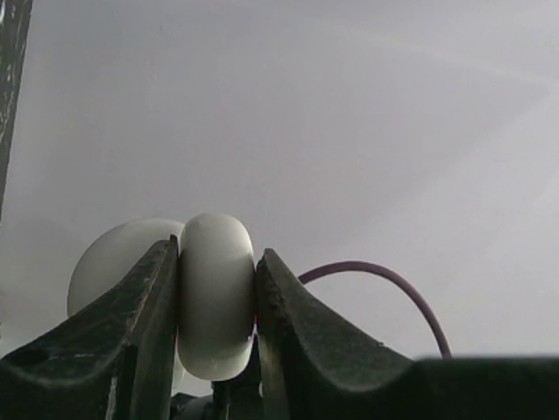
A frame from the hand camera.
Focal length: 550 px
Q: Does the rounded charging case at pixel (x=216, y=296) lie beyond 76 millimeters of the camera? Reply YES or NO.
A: YES.
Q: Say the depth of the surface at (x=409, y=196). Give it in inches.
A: 30.9
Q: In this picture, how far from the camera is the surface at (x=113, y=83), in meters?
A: 0.680
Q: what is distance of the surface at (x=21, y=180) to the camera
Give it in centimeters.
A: 68.0
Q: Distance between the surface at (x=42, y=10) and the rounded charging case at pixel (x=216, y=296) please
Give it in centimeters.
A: 63.4
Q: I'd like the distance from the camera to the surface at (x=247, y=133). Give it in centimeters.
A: 72.7
